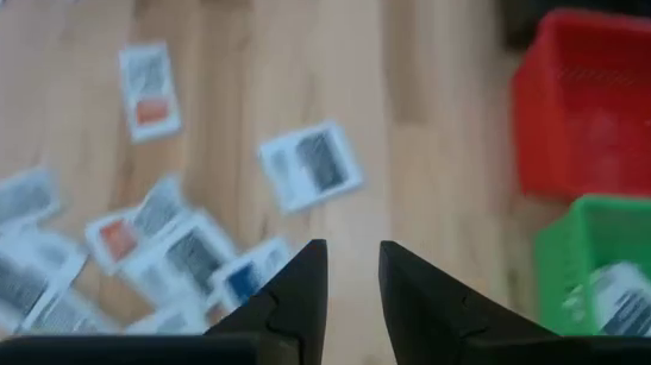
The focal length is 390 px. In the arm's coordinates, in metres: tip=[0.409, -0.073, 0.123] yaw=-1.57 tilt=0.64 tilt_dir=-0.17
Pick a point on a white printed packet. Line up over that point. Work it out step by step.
White printed packet: at (312, 171)
Where the gripper would land: (307, 277)
Error right in the picture ≈ 0.002 m
Error up in the picture ≈ 0.067 m
Picture right, in the arm's axes = (cos(yaw), sin(yaw)) = (cos(-1.57), sin(-1.57)) = (0.001, -1.000)
Picture up, in the arm's axes = (-sin(yaw), cos(yaw)) = (1.000, 0.001)
Move = error right × picture right + error up × picture up = 0.002 × (0.001, -1.000) + 0.067 × (1.000, 0.001) = (0.067, -0.002) m
New position = tip + move = (0.409, -0.073) + (0.067, -0.002) = (0.476, -0.075) m
Distance to move = √(0.067² + (-0.002)²) = 0.067 m
Lined up to begin with (within 0.02 m)? 0.067 ≥ 0.02, so no
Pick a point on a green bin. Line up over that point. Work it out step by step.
Green bin: at (614, 230)
Where the gripper would land: (307, 277)
Error right in the picture ≈ 0.194 m
Error up in the picture ≈ 0.031 m
Picture right, in the arm's axes = (cos(yaw), sin(yaw)) = (cos(-1.57), sin(-1.57)) = (0.001, -1.000)
Picture up, in the arm's axes = (-sin(yaw), cos(yaw)) = (1.000, 0.001)
Move = error right × picture right + error up × picture up = 0.194 × (0.001, -1.000) + 0.031 × (1.000, 0.001) = (0.031, -0.194) m
New position = tip + move = (0.409, -0.073) + (0.031, -0.194) = (0.440, -0.267) m
Distance to move = √(0.031² + (-0.194)²) = 0.196 m
Lined up to begin with (within 0.02 m)? 0.196 ≥ 0.02, so no
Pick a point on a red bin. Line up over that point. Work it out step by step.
Red bin: at (606, 79)
Where the gripper would land: (307, 277)
Error right in the picture ≈ 0.218 m
Error up in the picture ≈ 0.145 m
Picture right, in the arm's axes = (cos(yaw), sin(yaw)) = (cos(-1.57), sin(-1.57)) = (0.001, -1.000)
Picture up, in the arm's axes = (-sin(yaw), cos(yaw)) = (1.000, 0.001)
Move = error right × picture right + error up × picture up = 0.218 × (0.001, -1.000) + 0.145 × (1.000, 0.001) = (0.145, -0.218) m
New position = tip + move = (0.409, -0.073) + (0.145, -0.218) = (0.554, -0.291) m
Distance to move = √(0.145² + (-0.218)²) = 0.262 m
Lined up to begin with (within 0.02 m)? 0.262 ≥ 0.02, so no
